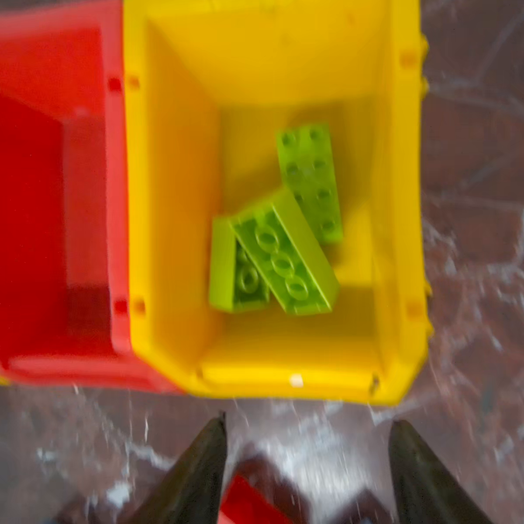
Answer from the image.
What lateral offset separates the yellow bin at (167, 181) from the gripper's fingertips (cm)? Round it.
left by 6cm
Up or down in my own frame, to aim at the yellow bin at (167, 181)?
up
If the gripper moves 10cm in the direction it points, is it still short of the yellow bin at (167, 181), or not?
no
